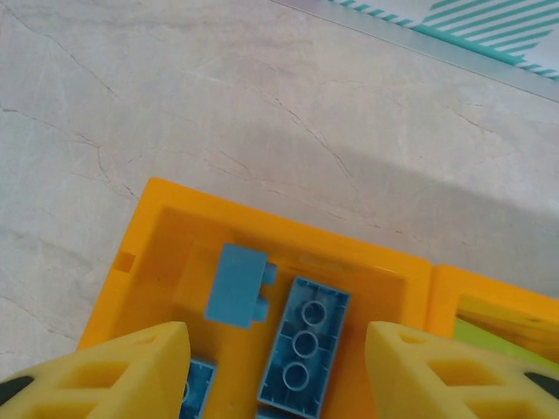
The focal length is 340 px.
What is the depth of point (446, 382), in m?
0.071
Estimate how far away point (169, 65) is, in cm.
24.1
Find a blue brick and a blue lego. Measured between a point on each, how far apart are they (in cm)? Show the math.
Blue brick: at (201, 371), depth ~ 16.6 cm
Blue lego: at (307, 336), depth ~ 17.8 cm
Offset in the image plane ~ 5.5 cm
Depth offset = 17.8 - 16.6 = 1.2 cm
Straight-line distance = sqrt(offset in the image plane**2 + depth offset**2) = sqrt(5.5**2 + 1.2**2) = 5.6 cm
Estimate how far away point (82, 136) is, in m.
0.222
